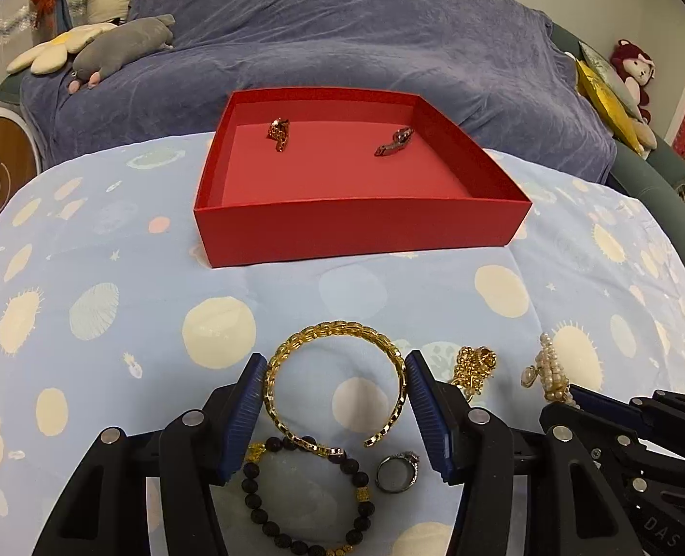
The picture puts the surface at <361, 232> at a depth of 188 mm.
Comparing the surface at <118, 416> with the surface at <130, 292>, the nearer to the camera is the surface at <118, 416>.
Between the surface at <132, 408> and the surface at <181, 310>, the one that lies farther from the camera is the surface at <181, 310>.
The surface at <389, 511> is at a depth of 110 mm.
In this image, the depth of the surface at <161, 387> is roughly 134 mm.
